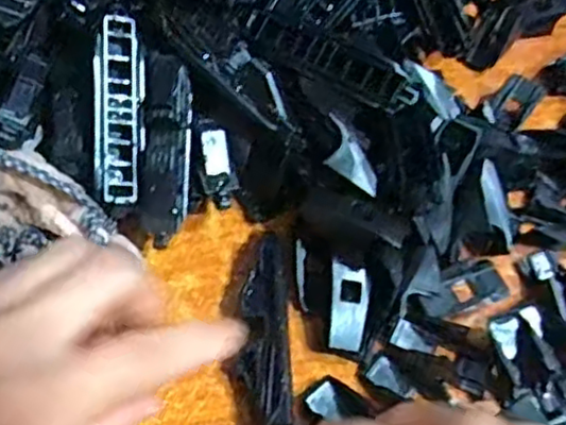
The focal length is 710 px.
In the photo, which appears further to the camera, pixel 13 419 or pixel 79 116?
pixel 79 116

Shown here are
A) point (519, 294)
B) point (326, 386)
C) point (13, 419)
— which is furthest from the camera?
point (519, 294)

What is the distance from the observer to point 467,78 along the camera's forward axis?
37.0 cm

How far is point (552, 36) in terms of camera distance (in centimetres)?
39.1

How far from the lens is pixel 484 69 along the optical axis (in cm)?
37.4

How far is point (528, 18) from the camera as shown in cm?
38.0

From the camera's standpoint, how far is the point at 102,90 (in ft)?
0.898

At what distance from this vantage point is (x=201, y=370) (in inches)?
10.69

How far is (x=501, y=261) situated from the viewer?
0.311 m

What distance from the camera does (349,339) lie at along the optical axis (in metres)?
0.274

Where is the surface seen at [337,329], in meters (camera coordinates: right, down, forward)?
(0.021, 0.045, 0.274)

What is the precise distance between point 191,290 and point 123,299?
8.3cm

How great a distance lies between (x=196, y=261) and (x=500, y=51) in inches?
7.88

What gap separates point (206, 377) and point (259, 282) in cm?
4.2

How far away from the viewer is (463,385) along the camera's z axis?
275 millimetres

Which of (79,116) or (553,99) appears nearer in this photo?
(79,116)

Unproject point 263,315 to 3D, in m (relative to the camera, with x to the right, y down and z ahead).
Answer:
(-0.007, 0.040, 0.273)

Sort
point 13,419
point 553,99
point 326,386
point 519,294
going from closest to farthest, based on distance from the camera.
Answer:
1. point 13,419
2. point 326,386
3. point 519,294
4. point 553,99

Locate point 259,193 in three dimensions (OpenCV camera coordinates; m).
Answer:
(-0.010, -0.008, 0.310)

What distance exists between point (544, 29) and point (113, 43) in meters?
0.234

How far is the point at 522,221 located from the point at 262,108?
12.8 centimetres

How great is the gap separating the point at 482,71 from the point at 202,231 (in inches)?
6.88

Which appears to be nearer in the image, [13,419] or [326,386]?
[13,419]
